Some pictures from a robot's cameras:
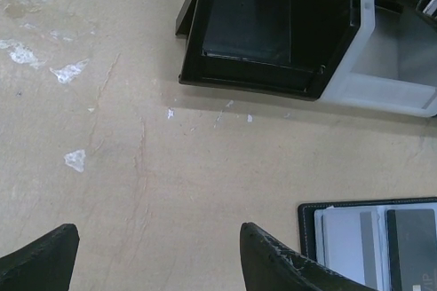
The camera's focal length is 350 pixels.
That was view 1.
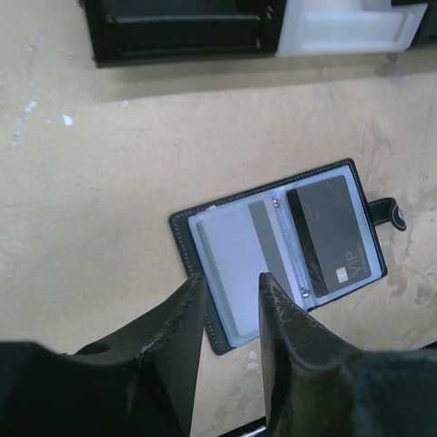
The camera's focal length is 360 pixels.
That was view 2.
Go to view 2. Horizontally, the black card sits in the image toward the right.
